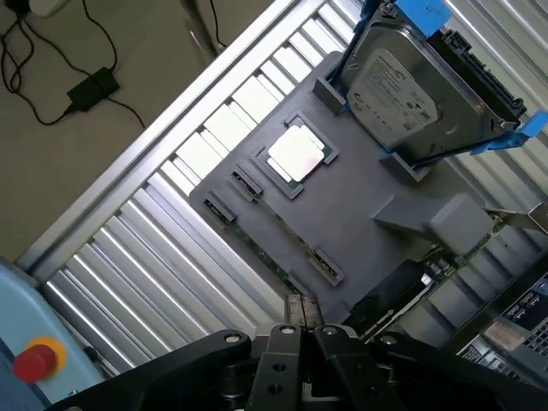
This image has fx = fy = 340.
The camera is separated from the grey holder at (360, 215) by 0.330 metres.
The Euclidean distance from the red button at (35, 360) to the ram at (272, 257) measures 0.223 metres.
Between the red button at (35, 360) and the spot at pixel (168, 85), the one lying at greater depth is the spot at pixel (168, 85).
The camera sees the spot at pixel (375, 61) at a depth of 0.222 metres.
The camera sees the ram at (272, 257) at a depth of 0.333 metres.
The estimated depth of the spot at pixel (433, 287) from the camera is 0.255 metres.
